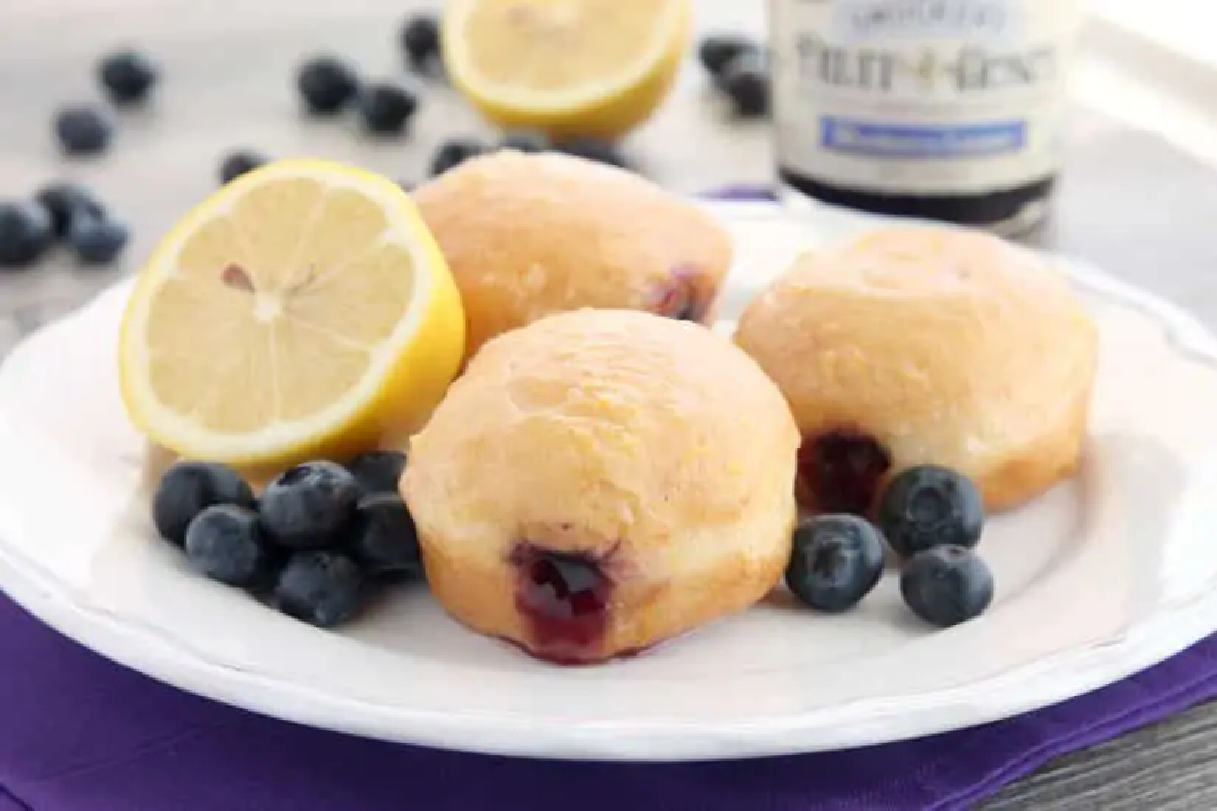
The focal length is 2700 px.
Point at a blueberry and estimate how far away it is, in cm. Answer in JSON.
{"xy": [930, 510], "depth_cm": 43.9}
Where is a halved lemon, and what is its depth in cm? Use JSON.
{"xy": [291, 320], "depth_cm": 46.6}
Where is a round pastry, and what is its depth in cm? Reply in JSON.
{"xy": [602, 484], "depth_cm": 41.3}
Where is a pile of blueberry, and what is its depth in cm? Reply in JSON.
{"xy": [294, 531], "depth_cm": 43.2}
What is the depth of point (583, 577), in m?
0.413
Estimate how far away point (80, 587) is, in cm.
41.8
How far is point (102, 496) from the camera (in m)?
0.454
